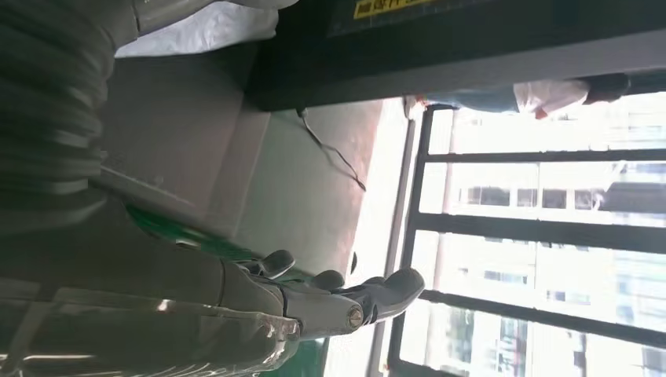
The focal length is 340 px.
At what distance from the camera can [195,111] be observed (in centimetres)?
29.2

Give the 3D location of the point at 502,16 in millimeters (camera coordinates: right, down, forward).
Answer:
(113, -117, 223)

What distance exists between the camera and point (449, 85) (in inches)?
9.96

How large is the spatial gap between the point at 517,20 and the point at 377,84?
0.340ft

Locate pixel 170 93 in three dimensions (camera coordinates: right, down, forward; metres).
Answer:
(-0.130, -0.080, 0.270)

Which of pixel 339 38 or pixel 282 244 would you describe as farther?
pixel 282 244

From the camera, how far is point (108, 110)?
0.233m

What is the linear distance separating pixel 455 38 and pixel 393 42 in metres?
0.048

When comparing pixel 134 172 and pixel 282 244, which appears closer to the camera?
pixel 134 172

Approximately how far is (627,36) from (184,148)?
0.309 meters

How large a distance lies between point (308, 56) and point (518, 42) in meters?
0.174

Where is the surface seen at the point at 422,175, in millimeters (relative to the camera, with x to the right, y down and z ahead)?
(612, -119, 2294)

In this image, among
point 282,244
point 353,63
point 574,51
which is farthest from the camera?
point 282,244

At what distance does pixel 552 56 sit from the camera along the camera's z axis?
206mm

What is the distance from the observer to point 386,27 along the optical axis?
27.4 centimetres

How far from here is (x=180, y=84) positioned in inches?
10.93

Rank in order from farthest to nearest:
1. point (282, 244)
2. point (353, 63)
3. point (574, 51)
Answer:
1. point (282, 244)
2. point (353, 63)
3. point (574, 51)

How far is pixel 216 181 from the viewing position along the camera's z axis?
322mm

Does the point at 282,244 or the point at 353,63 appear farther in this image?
the point at 282,244

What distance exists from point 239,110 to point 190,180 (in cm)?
8.7

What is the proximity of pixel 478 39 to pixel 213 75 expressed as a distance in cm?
22.0

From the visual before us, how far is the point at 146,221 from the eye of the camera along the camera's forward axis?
28.4cm

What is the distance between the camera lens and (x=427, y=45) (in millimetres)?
247
